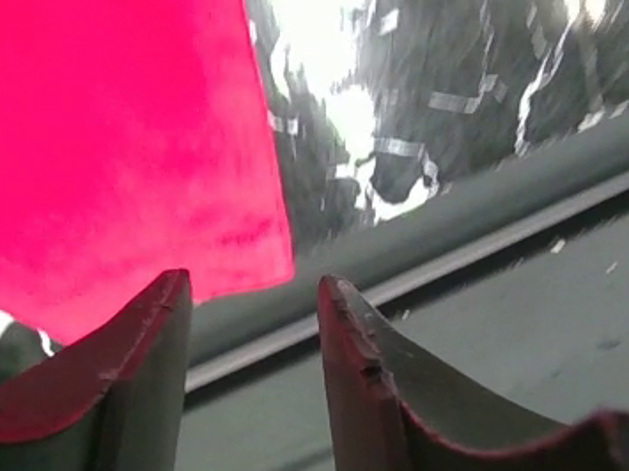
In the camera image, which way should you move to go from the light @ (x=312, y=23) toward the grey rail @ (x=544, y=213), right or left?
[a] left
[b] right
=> b
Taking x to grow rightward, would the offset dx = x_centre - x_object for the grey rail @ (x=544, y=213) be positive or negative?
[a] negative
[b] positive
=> a
